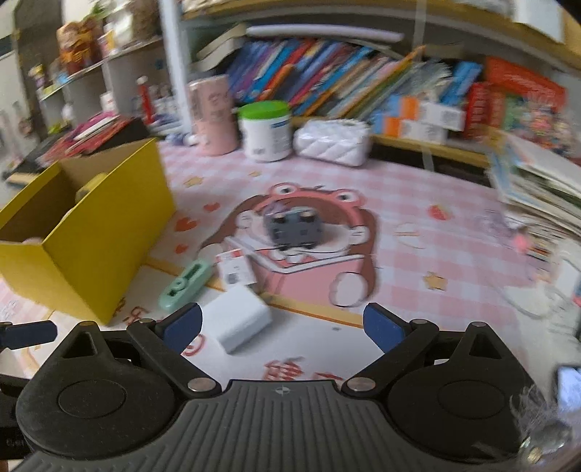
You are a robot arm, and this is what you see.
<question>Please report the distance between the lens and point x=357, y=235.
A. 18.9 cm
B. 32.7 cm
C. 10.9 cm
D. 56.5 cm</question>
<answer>B</answer>
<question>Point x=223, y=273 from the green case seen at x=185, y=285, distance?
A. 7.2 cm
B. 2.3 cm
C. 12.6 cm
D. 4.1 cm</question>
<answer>D</answer>
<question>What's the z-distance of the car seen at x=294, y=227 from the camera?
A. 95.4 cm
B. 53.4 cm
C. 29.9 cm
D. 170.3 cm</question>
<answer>C</answer>
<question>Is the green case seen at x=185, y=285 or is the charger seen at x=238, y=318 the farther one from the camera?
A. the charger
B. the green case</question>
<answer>B</answer>
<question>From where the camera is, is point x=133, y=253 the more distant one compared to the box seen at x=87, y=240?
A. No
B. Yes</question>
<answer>B</answer>
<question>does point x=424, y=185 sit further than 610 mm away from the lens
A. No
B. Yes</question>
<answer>A</answer>
